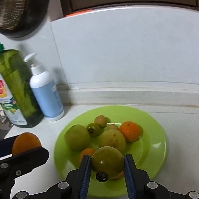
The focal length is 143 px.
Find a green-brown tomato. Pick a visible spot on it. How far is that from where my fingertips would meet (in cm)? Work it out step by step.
Where the fingertips would meet: at (108, 159), depth ≈ 12.9 cm
Green-brown tomato: at (107, 161), depth ≈ 11.0 cm
Forward = object depth - fingertip depth = 11.0 - 12.9 = -1.9 cm
Right of the fingertips ≈ -0.1 cm
Down from the fingertips ≈ -0.3 cm
Distance = sqrt(forward^2 + right^2 + down^2) = sqrt((-1.9)^2 + (-0.1)^2 + (-0.3)^2) = 1.9 cm
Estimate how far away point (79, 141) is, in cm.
25.8
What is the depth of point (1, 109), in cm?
48.4
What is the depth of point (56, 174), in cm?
24.9
